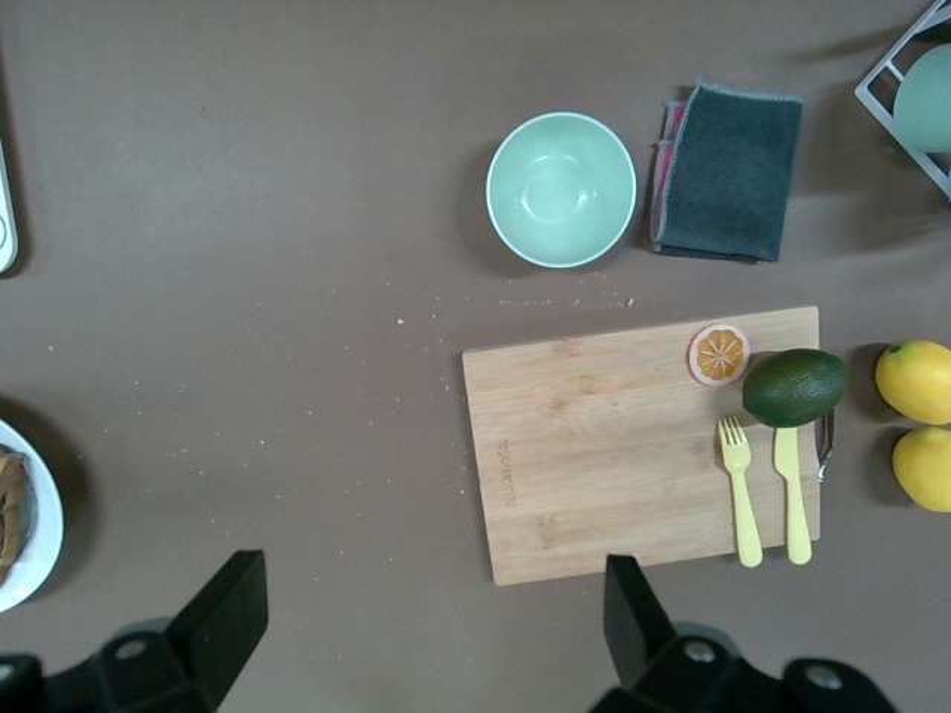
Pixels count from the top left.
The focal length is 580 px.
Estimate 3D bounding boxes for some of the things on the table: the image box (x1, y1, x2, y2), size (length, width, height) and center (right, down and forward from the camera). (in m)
- dark teal cloth: [655, 82, 802, 261], [0.140, 0.109, 0.021], [0.217, -0.157, 0.496] m
- mint green bowl: [486, 113, 636, 269], [0.118, 0.116, 0.047], [0.069, -0.137, 0.484] m

